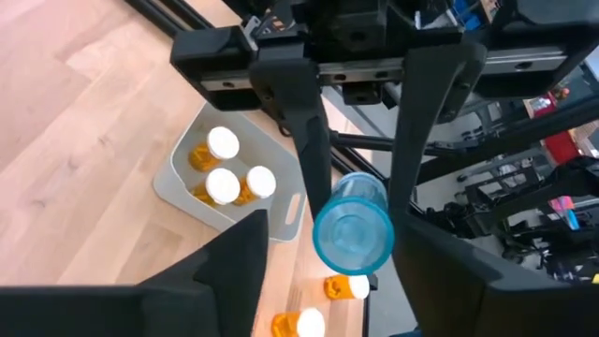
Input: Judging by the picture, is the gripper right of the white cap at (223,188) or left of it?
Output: right
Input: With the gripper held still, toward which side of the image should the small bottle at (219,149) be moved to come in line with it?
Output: right
